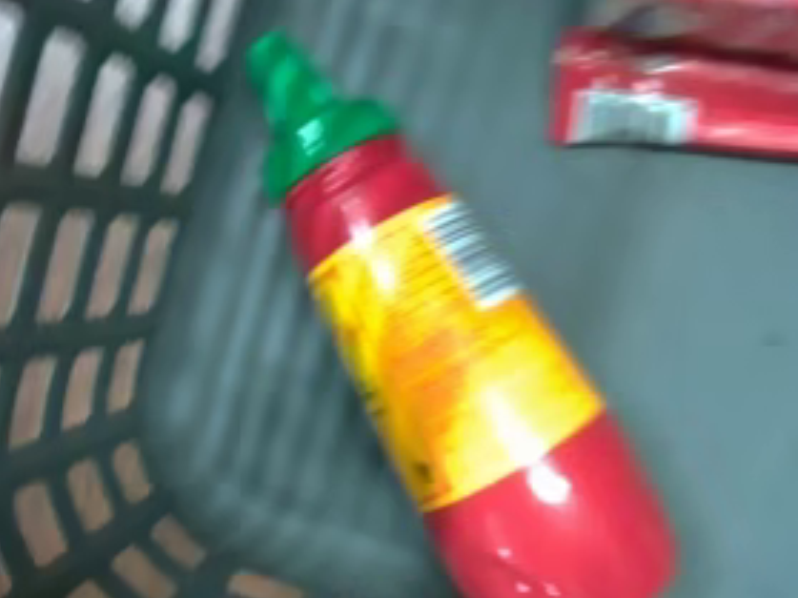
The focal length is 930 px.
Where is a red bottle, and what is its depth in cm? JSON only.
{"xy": [524, 482], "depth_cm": 22.9}
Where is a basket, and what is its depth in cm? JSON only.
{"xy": [30, 213], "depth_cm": 19.4}
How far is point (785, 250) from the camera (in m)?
0.285
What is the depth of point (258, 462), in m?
0.286
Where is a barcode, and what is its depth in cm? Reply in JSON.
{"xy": [453, 233], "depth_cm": 24.2}
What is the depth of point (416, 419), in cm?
23.3
